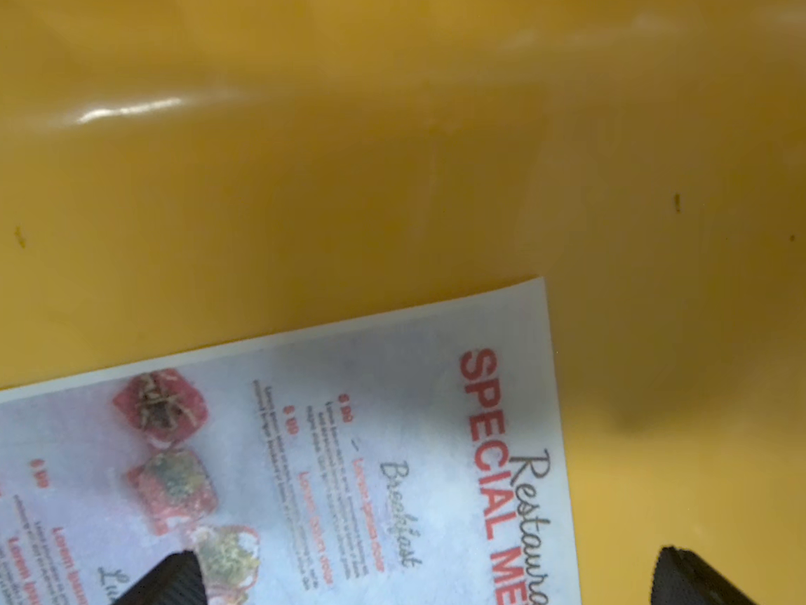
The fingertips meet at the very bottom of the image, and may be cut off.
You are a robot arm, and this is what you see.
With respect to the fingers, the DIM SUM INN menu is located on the left.
